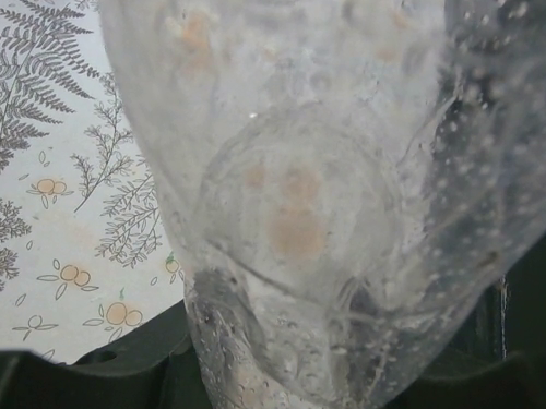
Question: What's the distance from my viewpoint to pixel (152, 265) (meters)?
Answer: About 0.266 meters.

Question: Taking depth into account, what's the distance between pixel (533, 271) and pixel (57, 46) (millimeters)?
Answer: About 424 millimeters.

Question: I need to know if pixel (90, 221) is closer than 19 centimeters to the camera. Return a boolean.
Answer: False

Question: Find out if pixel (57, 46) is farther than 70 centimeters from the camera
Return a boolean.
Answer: False

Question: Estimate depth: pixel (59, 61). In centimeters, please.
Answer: About 32.2 centimeters.

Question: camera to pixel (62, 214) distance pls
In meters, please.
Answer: About 0.267 meters.

